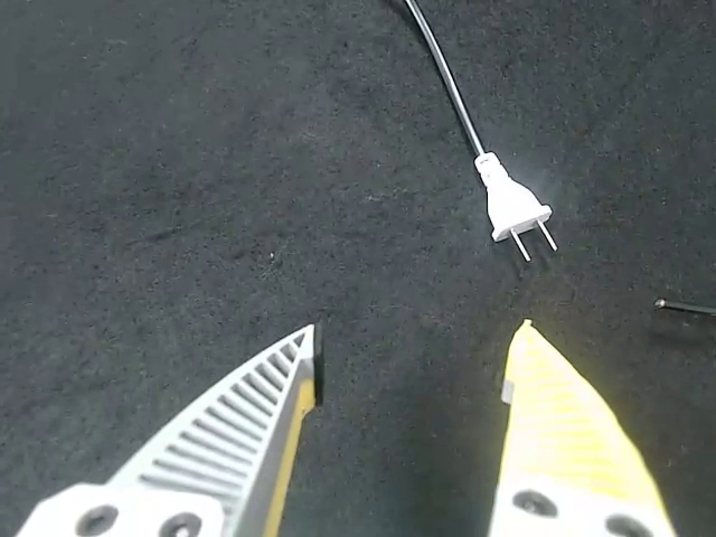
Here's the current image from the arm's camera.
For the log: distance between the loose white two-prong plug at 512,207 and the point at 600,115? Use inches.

3.0 in

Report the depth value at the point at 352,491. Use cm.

18.1 cm

